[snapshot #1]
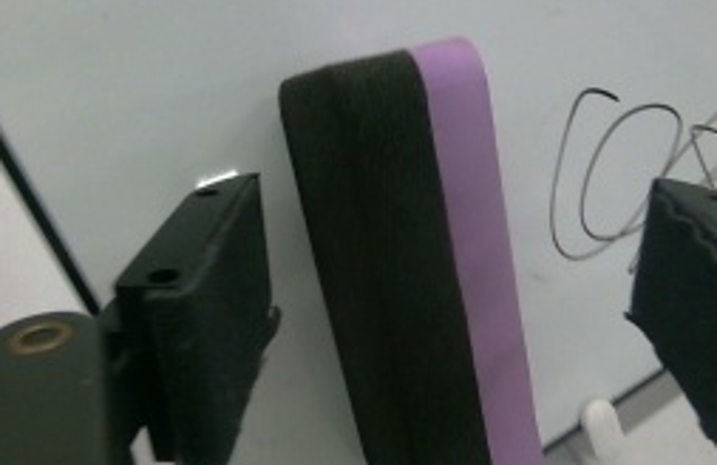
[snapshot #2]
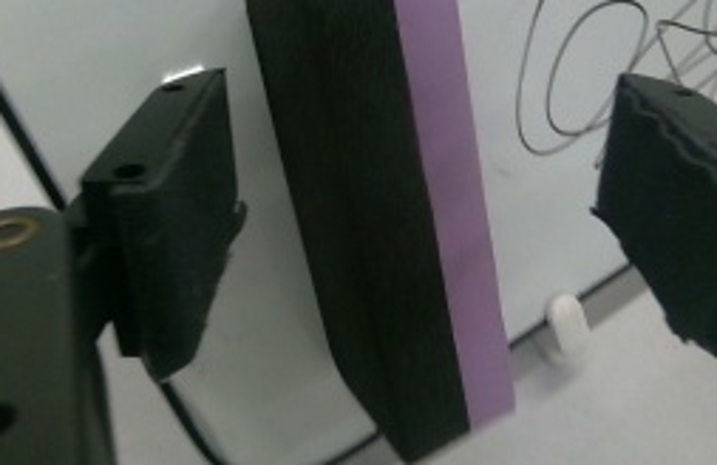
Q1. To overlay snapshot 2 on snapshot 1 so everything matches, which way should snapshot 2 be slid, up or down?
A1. down

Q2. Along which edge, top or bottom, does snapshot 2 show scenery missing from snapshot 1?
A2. bottom

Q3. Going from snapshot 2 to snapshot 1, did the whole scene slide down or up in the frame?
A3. down

